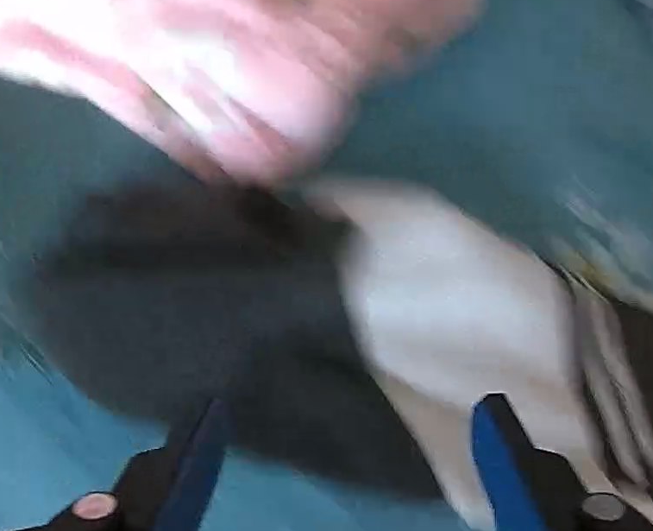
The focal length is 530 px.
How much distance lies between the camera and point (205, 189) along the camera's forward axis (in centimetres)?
22.9

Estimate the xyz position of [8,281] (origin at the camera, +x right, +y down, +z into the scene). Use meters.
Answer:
(-0.138, 0.008, 0.200)

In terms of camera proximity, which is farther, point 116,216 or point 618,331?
point 618,331

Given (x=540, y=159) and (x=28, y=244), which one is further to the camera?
(x=540, y=159)

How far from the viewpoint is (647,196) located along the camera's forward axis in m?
0.32

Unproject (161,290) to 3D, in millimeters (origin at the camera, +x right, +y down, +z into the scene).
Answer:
(-69, 11, 214)

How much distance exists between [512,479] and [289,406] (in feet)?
0.48

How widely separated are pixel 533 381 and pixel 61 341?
8.89 inches

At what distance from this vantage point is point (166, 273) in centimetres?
21.6

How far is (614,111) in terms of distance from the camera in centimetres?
32.2

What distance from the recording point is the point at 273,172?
239 millimetres

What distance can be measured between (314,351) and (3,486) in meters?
0.15

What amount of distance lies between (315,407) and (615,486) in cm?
18.5

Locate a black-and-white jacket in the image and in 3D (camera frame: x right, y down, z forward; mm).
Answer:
[438,311], at (52, 22, 244)

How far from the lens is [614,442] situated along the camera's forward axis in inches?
10.30

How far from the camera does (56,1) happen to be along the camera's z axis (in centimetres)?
20.2

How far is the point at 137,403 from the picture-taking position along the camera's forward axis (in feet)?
0.68
